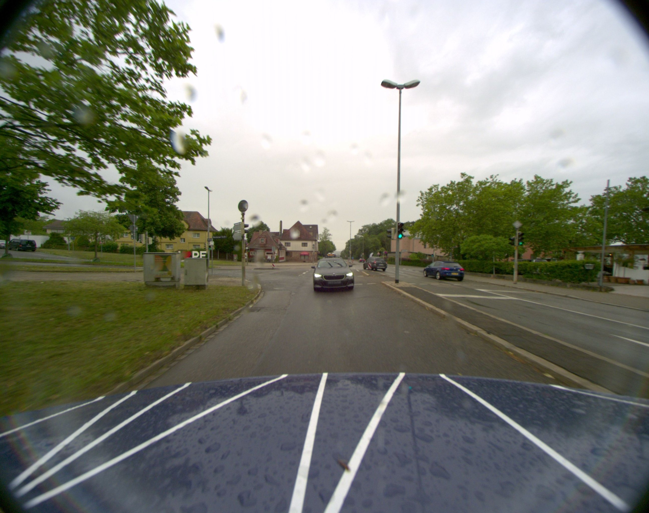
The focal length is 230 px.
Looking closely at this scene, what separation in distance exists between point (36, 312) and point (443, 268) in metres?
18.7

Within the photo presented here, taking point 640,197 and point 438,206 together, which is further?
point 640,197

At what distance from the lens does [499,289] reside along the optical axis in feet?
43.8

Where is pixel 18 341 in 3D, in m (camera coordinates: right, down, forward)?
(-5.19, 1.39, 3.84)

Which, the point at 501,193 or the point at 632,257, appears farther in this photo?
the point at 501,193

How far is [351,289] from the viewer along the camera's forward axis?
1167cm

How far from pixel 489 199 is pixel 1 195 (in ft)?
130

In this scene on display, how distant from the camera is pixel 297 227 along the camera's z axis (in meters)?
64.4

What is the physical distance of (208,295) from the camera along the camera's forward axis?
8.77 m

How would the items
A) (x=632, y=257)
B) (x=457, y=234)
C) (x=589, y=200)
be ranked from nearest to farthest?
(x=632, y=257)
(x=457, y=234)
(x=589, y=200)

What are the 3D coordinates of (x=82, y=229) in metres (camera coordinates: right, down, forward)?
(-26.42, -3.17, 24.74)

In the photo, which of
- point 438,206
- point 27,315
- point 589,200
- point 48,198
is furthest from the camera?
point 589,200

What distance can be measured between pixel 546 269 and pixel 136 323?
775 inches

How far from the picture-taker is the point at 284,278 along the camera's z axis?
58.5 ft

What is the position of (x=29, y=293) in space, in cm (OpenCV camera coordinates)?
(-918, 107, 707)

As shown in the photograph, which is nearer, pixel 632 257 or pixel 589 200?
pixel 632 257

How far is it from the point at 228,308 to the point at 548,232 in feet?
112

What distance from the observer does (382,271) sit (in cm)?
2661

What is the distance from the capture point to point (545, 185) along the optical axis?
27.1m

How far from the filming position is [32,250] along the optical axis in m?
39.9

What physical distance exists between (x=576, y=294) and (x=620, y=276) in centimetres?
763

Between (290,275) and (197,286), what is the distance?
39.7 ft

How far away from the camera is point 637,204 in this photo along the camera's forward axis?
31698 mm
